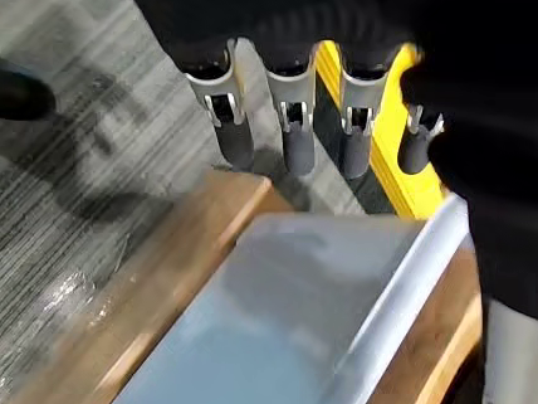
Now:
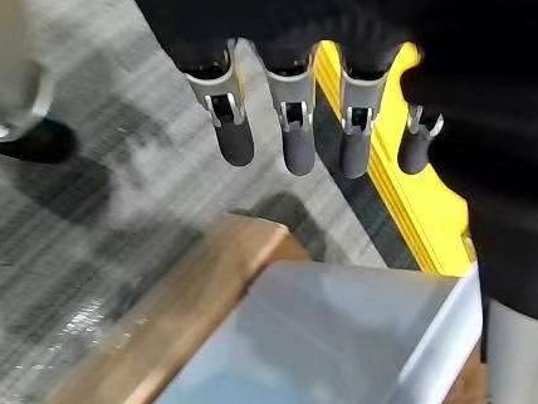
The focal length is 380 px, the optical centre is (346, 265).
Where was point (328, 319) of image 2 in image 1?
[311, 267]
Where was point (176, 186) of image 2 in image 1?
[157, 143]
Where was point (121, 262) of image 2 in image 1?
[108, 219]
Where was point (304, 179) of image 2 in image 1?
hidden
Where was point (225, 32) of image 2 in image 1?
on the gripper
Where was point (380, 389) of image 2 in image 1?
[357, 326]
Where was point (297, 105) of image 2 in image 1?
on the gripper
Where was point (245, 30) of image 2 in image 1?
on the gripper
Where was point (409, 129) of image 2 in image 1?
on the gripper
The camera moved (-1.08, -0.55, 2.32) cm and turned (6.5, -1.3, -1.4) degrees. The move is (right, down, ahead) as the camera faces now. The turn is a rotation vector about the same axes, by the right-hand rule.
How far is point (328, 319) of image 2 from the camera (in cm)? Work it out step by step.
In image 1: (311, 267)
Lens distortion: small
With the camera's turn undone = (311, 267) rotated by (-6.5, 1.3, 1.4) degrees = (319, 310)
Shift in x = 319 − 328 = -9 px, too small to triangulate
Estimated depth ≈ 37.5 cm
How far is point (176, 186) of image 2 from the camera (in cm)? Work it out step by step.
In image 1: (157, 143)
Lens distortion: small
With the camera's turn undone = (157, 143) rotated by (-6.5, 1.3, 1.4) degrees = (175, 186)
Shift in x = 175 − 176 = -1 px, too small to triangulate
Estimated depth ≈ 54.9 cm
